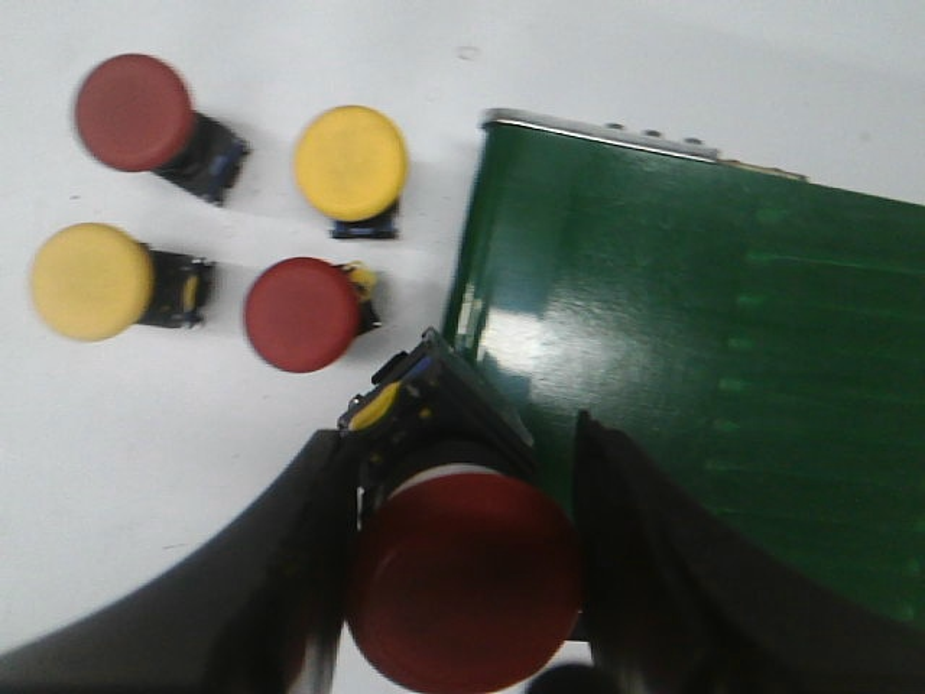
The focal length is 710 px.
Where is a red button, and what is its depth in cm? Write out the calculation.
Pixel: (133, 112)
Edges: (83, 138), (185, 87)
Apparent size = sqrt((185 - 83)^2 + (138 - 87)^2) = 114 px
Actual size ≈ 3.6 cm
Depth = focal length * actual size / apparent size = 710 * 3.6 / 114 = 22.4 cm
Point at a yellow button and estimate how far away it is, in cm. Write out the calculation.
Pixel: (351, 155)
Edges: (350, 106), (350, 220)
Apparent size = 220 - 106 = 114 px
Actual size ≈ 3.7 cm
Depth = focal length * actual size / apparent size = 710 * 3.7 / 114 = 23.0 cm
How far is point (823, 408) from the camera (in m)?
0.246
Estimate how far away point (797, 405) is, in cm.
24.5
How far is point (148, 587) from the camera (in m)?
0.074
